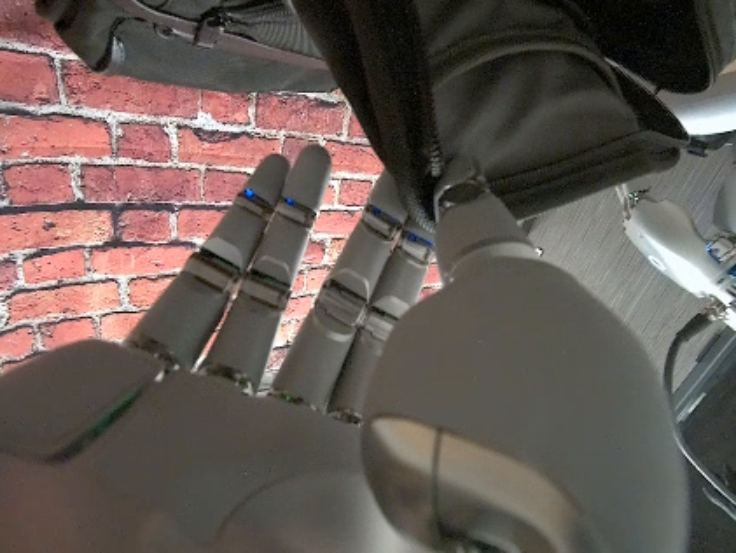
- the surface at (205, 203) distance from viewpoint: 28.8 in.
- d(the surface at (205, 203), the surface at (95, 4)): 21.0 in.
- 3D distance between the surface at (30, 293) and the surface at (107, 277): 4.6 in.
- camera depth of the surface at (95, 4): 8.7 in.
